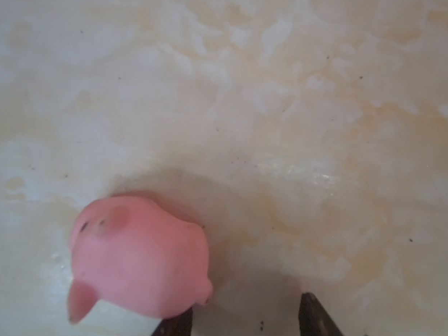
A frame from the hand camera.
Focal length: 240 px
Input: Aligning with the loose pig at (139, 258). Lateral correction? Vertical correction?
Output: The move is 3.2 centimeters left and 3.1 centimeters up.
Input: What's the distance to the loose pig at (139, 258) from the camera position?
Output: 7.5 centimeters or so.
